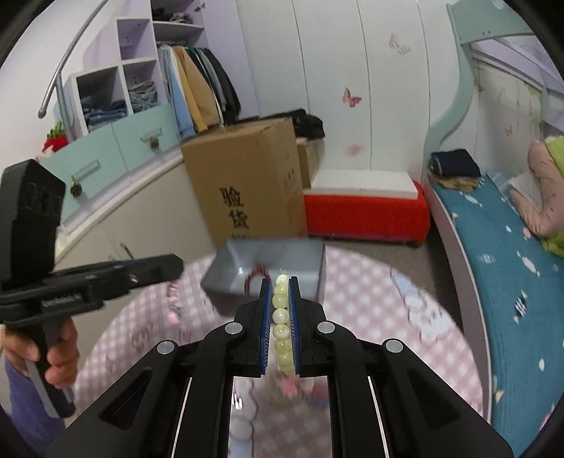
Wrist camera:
- point (x=383, y=227) range from camera (millimeters): 1208
- range to point (x=154, y=204) (millimeters): 817
- estimated depth of point (x=199, y=261) (millimeters): 397
- closer to camera (point (x=188, y=70) vs point (x=415, y=140)): point (x=188, y=70)
- estimated depth of point (x=179, y=171) (millimeters): 928
- point (x=425, y=285) depth value (millimeters): 1000
